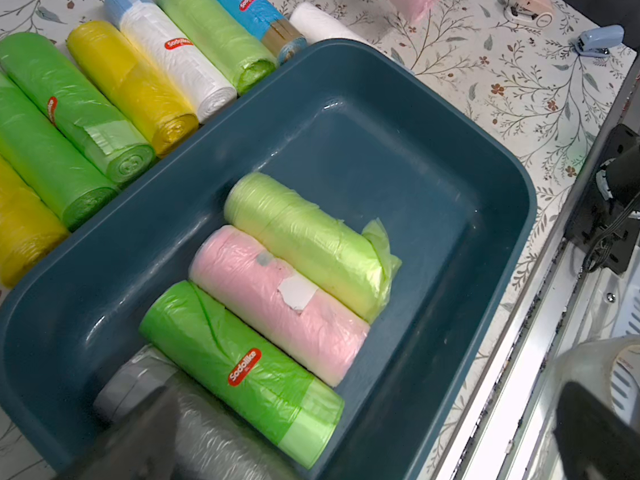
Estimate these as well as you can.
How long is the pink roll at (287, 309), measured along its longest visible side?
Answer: It's 0.129 m long.
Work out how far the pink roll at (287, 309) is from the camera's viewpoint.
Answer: Close to 0.262 m.
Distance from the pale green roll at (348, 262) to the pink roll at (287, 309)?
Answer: roughly 0.053 m
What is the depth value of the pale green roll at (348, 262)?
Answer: About 0.284 m from the camera.
